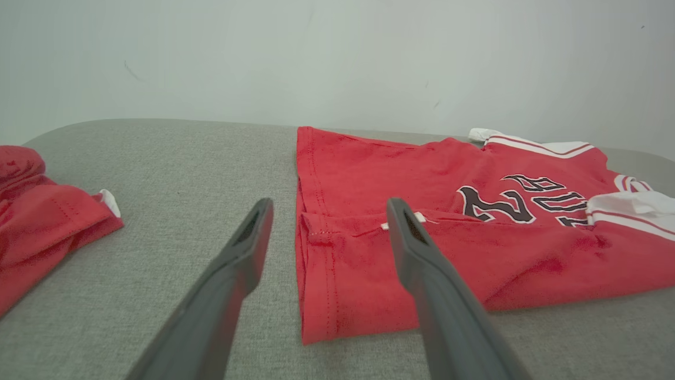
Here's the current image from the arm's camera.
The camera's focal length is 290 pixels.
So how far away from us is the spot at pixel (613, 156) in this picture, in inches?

About 18 in

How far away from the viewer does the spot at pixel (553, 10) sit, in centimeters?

About 49 cm

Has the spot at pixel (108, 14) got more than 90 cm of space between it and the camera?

No

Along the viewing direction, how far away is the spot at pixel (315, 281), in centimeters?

About 17 cm

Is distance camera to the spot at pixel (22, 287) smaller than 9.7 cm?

No

